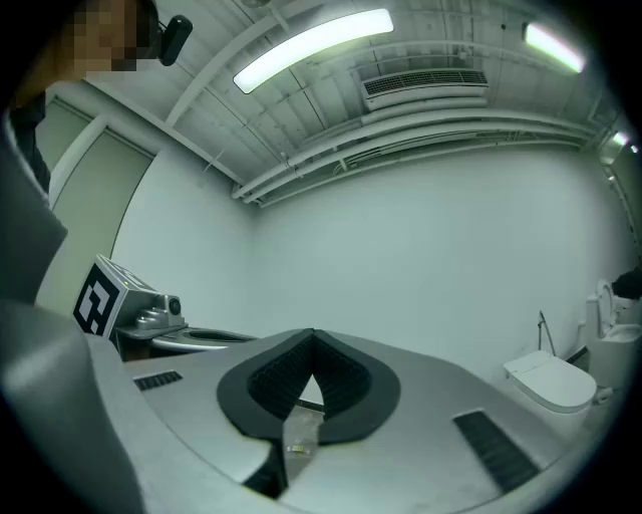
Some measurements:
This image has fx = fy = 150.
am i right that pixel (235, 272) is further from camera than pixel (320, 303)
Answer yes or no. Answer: yes
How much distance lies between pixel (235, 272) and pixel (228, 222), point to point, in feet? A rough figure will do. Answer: about 2 ft
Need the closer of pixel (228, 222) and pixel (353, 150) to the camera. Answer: pixel (353, 150)
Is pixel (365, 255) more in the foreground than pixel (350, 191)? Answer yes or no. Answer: yes
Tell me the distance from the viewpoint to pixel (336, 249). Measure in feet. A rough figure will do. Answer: about 5 ft
